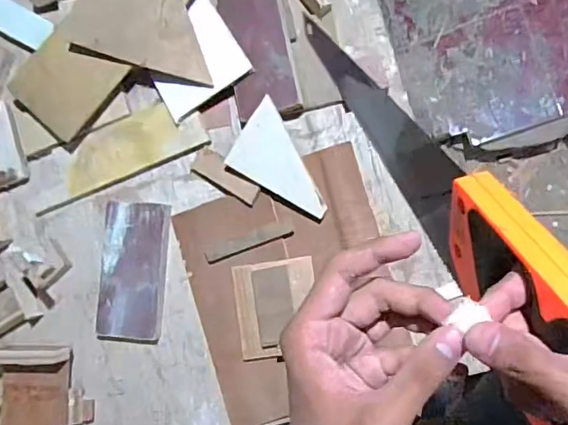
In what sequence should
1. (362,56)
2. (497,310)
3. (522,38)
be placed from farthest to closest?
(522,38) → (362,56) → (497,310)

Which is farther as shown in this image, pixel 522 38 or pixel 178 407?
pixel 522 38

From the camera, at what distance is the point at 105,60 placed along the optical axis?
0.782m

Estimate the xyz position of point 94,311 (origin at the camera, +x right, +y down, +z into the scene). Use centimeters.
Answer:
(-27.3, 14.5, 78.3)

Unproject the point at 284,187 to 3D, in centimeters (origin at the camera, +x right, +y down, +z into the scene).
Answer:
(0.3, -3.5, 72.9)

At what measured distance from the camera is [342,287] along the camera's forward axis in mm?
282

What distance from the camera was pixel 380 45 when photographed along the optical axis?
0.736 meters

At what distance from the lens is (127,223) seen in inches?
30.65

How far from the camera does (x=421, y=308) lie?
27.5cm

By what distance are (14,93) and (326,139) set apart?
1.567 feet

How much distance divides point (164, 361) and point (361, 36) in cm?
55.0

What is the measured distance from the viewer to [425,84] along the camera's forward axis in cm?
130.4

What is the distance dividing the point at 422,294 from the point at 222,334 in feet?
1.693

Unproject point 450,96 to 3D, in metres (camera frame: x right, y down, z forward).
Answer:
(0.420, -0.290, 1.282)

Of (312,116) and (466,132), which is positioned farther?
(466,132)

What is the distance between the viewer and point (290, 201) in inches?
28.57

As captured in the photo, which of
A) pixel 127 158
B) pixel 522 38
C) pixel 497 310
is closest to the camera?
pixel 497 310

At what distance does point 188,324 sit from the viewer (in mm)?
763

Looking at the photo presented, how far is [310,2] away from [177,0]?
0.616ft

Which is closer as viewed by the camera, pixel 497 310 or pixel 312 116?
pixel 497 310

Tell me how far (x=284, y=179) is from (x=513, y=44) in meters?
0.863

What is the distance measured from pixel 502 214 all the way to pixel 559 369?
3.47 inches

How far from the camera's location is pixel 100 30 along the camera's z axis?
0.790 metres
